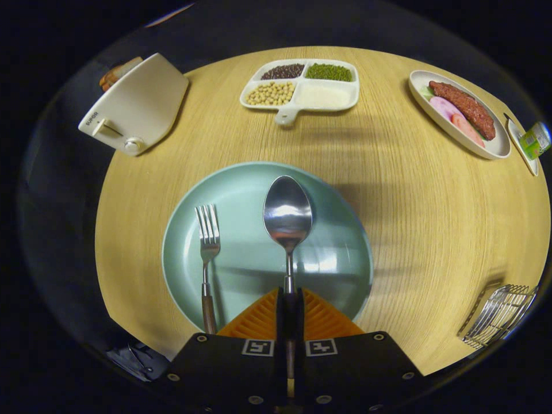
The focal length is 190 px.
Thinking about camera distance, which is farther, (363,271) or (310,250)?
(310,250)

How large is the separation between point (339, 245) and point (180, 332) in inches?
10.53

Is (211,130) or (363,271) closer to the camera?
(363,271)

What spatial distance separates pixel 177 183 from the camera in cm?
24.1

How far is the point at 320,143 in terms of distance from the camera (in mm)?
200

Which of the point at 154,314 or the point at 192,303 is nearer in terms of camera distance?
the point at 192,303

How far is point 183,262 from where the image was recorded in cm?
18.9

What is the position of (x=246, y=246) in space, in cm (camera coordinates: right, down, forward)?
(-3.0, 4.6, 18.5)

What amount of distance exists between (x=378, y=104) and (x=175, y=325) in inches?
18.07

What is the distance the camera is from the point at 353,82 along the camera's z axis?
0.639ft

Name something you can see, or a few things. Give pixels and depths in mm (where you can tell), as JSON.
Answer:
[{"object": "spoon", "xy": [288, 215], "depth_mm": 163}, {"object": "pale green plate", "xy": [338, 259], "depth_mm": 156}, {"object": "small carton", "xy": [536, 139]}, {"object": "fork", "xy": [207, 246], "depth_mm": 189}, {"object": "white toaster", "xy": [137, 109]}, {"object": "wire cutlery holder", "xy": [499, 315]}]

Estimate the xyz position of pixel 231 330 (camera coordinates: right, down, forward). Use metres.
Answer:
(-0.026, 0.076, 0.078)

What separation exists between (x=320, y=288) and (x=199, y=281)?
132mm

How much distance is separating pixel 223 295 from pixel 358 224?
15.9cm

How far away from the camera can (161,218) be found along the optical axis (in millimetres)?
235

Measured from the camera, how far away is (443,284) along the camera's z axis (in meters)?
0.129

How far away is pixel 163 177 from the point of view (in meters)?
0.253

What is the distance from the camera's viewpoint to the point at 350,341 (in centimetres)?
5.7
